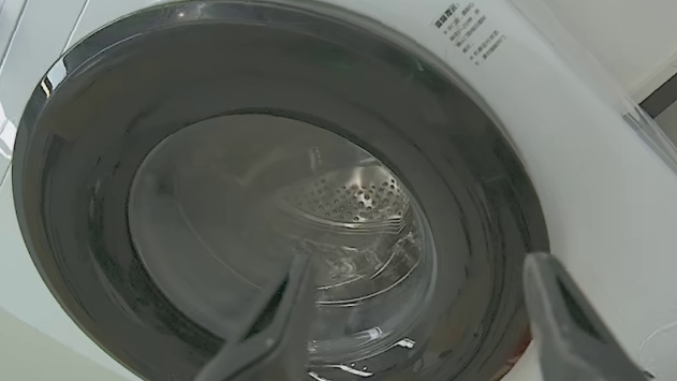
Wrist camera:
Operator: How far is the surface at (471,350) located from the surface at (190,165), in inches?
Robot: 12.9 inches
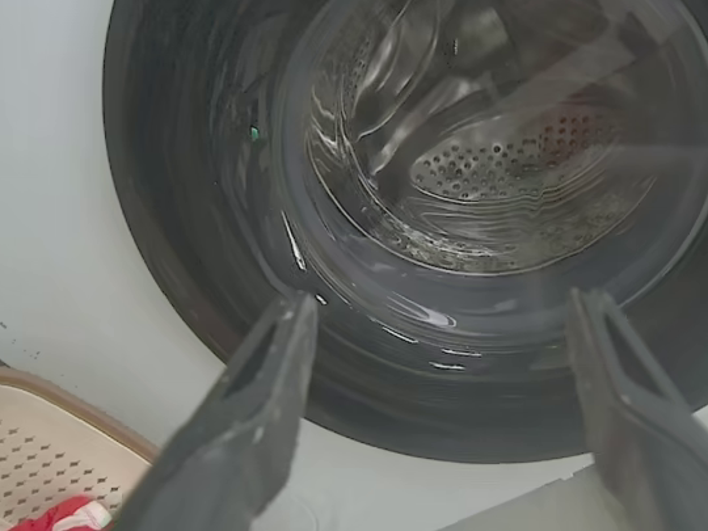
Operator: How far is the surface at (466,397) located from the surface at (393,154), in inches?
Robot: 8.0 inches
